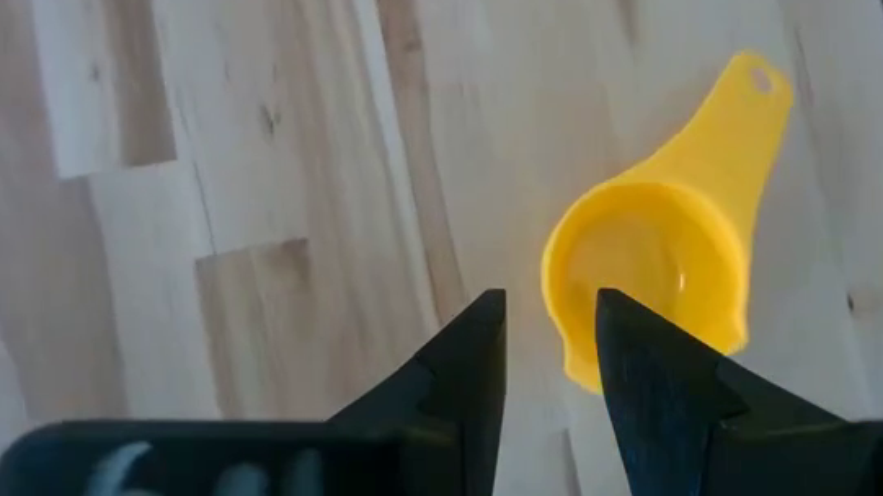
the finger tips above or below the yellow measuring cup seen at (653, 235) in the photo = Below.
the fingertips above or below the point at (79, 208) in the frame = Below.
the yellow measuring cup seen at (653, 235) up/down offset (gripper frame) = 0.9 inches down.
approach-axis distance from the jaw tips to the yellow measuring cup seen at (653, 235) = 4.1 inches.
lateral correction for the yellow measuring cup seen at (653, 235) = 1.9 inches to the right.
